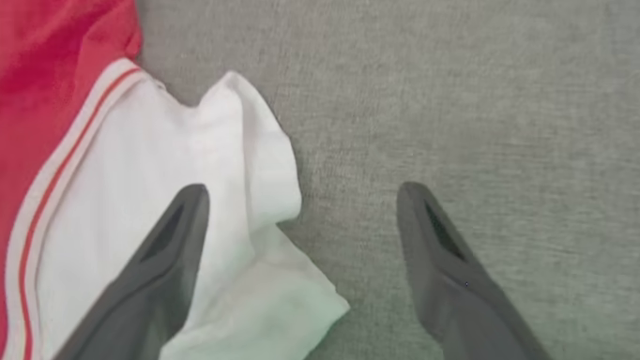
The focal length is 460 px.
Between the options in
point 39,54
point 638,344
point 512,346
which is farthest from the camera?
point 39,54

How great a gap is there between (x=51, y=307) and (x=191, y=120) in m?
0.079

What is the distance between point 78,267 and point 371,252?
0.100 m

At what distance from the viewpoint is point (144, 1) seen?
21.5 centimetres

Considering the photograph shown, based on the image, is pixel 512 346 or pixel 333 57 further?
pixel 333 57

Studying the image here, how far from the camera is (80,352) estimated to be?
65 millimetres

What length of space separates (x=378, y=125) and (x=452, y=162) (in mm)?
29

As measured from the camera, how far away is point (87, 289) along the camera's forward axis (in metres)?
0.155

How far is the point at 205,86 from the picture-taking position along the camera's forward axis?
190mm

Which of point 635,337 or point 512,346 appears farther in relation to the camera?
point 635,337

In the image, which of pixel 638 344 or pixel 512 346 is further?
pixel 638 344

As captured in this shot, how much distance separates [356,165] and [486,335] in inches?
3.93

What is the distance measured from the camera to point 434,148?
0.551 ft

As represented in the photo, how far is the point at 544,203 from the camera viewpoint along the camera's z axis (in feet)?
0.519

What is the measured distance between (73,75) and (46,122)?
0.023 metres

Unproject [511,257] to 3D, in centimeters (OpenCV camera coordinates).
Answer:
(6.1, 2.4, 15.6)

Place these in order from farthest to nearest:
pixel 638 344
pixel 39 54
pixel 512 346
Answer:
pixel 39 54 → pixel 638 344 → pixel 512 346

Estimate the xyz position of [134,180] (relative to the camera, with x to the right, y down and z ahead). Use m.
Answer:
(-0.065, 0.000, 0.159)

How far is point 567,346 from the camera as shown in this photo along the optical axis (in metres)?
0.148

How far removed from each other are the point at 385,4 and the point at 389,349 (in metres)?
0.132

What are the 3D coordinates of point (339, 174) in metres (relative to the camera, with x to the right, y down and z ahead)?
(0.007, -0.002, 0.172)

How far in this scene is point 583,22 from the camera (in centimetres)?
17.6

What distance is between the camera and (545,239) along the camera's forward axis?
0.156 m
